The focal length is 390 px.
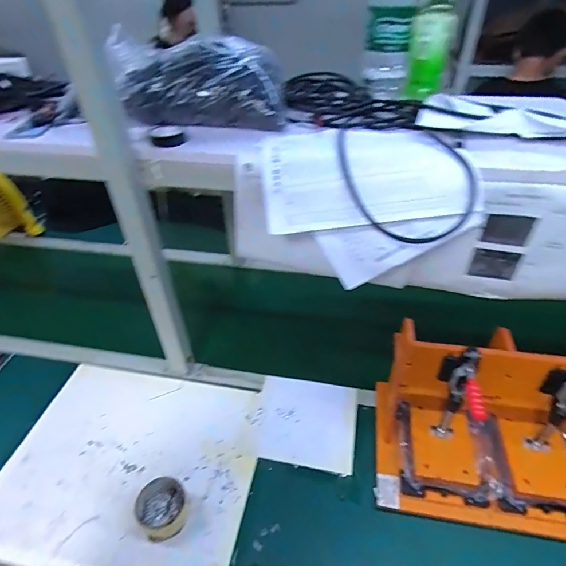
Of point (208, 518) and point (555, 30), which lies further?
point (555, 30)

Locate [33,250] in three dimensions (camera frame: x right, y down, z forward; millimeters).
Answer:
(-888, -115, 1393)

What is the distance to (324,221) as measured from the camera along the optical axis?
0.571 meters

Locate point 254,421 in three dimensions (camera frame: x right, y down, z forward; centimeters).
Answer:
(-6.1, 29.5, 83.1)

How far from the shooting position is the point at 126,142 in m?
0.646

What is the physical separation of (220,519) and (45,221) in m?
1.389

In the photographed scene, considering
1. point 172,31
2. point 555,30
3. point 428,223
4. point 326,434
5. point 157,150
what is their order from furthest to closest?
point 555,30
point 172,31
point 326,434
point 157,150
point 428,223

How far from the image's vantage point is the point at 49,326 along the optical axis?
4.408 feet

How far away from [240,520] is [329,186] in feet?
1.907

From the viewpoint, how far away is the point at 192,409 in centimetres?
86.0

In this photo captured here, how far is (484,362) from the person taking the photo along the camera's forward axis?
64.2 cm

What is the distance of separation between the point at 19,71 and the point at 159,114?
522mm

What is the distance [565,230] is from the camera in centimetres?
55.5

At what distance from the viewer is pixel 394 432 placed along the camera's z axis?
76.7cm

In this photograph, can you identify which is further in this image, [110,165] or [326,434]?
[326,434]

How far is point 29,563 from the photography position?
0.648 meters

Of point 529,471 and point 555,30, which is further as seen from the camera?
point 555,30

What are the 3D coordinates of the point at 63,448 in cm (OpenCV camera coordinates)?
(-44.5, 33.6, 79.4)

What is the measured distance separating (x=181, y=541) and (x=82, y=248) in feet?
3.572

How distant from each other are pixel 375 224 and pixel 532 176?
0.218m

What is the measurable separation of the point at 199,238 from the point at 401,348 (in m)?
0.999

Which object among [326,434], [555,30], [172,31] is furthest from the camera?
[555,30]

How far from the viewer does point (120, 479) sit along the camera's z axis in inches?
29.17
